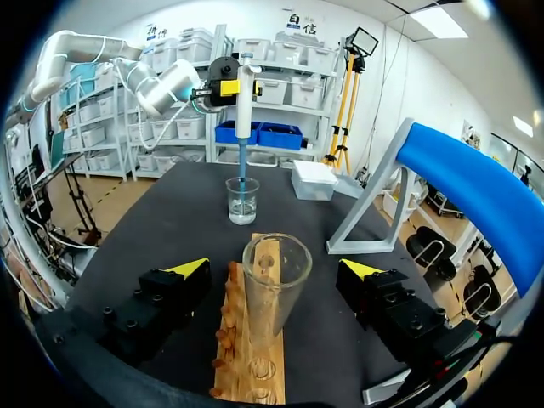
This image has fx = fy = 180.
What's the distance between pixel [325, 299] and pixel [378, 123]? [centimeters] 259.6 centimetres
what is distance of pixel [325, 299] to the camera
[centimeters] The camera is 23.8 centimetres from pixel [325, 299].
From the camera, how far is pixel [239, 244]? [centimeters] Pixel [239, 244] sits about 32.3 centimetres away.
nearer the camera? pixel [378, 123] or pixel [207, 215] Pixel [207, 215].
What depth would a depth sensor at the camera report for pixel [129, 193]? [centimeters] Maybe 163.3 centimetres.
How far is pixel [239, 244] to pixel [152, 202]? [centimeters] They're about 26.9 centimetres apart.
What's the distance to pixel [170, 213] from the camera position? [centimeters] Estimated at 36.5 centimetres.
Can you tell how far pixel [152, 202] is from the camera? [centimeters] I'd say 38.6 centimetres.
